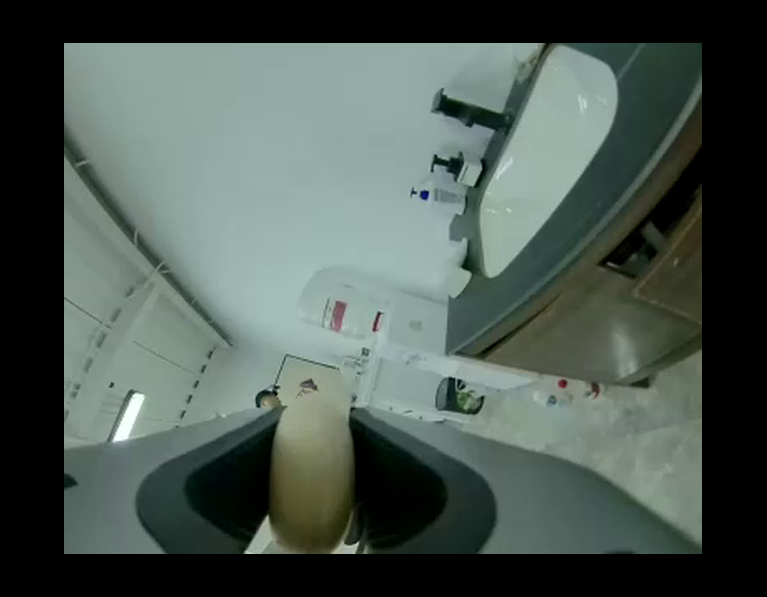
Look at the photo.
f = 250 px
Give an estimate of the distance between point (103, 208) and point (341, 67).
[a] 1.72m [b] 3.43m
[a] 1.72m
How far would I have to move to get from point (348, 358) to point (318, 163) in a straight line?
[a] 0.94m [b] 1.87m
[b] 1.87m
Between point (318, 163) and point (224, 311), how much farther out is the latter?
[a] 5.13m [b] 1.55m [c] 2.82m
[b] 1.55m
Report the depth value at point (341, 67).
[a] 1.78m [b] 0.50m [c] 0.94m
[b] 0.50m
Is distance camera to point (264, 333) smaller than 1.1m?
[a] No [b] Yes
[a] No
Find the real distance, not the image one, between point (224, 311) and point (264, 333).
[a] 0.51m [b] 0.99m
[a] 0.51m
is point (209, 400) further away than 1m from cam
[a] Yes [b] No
[a] Yes
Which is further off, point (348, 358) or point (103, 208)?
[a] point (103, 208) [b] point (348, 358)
[b] point (348, 358)
